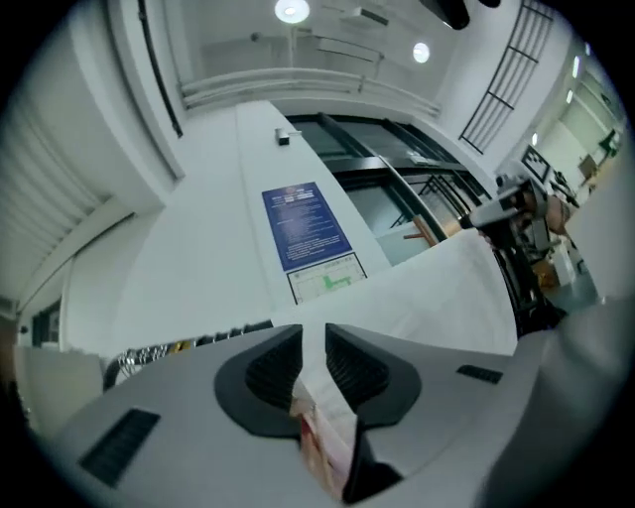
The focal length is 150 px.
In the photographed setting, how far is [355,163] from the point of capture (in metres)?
1.397

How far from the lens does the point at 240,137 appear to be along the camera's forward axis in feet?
3.411

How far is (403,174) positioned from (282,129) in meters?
1.454

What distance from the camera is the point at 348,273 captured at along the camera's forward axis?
1.921 feet

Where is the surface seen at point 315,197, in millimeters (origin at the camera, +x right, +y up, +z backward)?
(-5, 273, -747)

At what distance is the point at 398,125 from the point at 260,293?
4146mm

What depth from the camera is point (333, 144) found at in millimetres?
1998

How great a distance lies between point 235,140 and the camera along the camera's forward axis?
101.4 cm

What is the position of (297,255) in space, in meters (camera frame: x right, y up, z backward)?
(-0.075, -0.018, -0.595)

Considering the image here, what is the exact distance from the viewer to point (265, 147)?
0.959m

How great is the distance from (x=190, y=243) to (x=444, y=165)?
3.342m

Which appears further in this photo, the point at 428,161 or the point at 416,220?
the point at 428,161

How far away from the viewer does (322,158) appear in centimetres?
173.7

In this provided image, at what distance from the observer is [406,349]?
63 millimetres

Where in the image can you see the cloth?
(446, 298)

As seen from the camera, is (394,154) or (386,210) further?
(394,154)

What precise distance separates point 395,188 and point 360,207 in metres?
0.558

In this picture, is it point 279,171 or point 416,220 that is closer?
point 416,220
